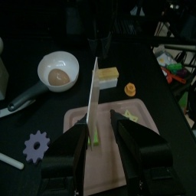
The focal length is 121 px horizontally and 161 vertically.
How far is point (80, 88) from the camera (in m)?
0.360
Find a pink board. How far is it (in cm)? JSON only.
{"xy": [104, 168], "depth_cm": 25.4}
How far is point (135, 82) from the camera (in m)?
0.389
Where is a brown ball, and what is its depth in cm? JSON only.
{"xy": [59, 70], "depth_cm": 33.9}
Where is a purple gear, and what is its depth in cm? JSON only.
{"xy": [36, 145], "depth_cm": 26.9}
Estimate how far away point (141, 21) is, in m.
0.570
